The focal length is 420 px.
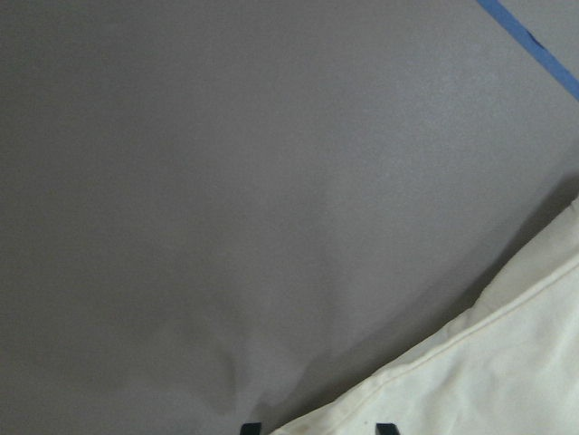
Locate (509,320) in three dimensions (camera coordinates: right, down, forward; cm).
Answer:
(10.6, 4.8, 20.2)

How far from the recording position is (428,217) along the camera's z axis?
0.205 m

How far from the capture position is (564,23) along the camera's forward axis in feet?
0.763

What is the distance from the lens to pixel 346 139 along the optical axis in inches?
7.64

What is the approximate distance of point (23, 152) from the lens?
0.510 feet

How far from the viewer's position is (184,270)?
17.0 centimetres

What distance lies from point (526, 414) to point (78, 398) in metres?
0.200

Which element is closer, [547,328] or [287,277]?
[287,277]

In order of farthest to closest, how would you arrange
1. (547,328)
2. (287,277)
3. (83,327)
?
(547,328) → (287,277) → (83,327)

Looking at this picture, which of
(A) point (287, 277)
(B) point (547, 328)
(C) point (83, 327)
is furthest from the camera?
(B) point (547, 328)

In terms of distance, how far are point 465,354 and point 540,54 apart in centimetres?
16.6

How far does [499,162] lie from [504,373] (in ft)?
0.344

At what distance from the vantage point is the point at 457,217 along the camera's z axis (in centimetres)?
21.0

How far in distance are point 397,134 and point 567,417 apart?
6.39 inches

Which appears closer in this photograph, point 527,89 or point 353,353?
point 353,353

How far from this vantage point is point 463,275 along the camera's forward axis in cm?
20.9

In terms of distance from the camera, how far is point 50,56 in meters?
0.160

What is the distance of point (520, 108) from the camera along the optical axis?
22.5 centimetres

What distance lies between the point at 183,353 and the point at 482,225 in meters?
0.156

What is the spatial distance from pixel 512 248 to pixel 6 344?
0.230 metres

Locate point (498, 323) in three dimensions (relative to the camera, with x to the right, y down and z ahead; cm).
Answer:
(9.9, 4.9, 20.0)

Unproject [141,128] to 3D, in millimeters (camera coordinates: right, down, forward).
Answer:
(-59, -37, 168)

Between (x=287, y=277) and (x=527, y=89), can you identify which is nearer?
(x=287, y=277)
